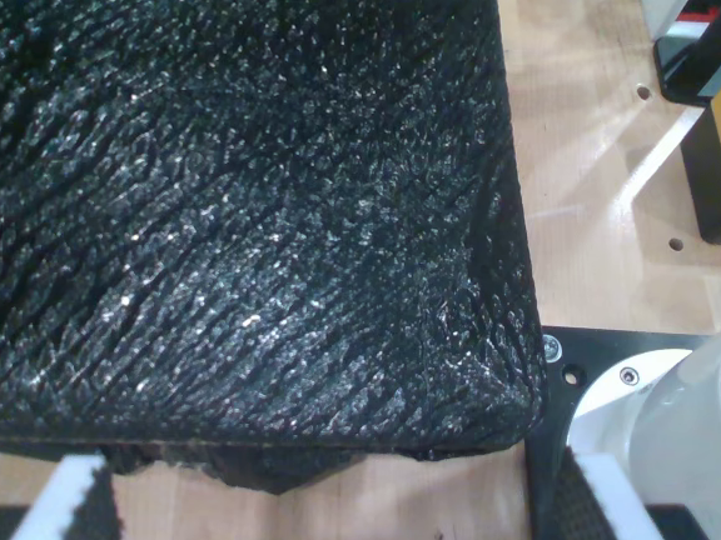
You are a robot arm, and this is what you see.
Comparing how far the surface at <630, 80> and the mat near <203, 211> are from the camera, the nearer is the mat near <203, 211>.
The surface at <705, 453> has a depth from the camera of 0.25 m.
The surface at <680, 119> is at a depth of 0.44 m.
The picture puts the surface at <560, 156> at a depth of 0.42 m.
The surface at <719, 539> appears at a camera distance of 0.25 m.
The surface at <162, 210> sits 0.27 m from the camera.
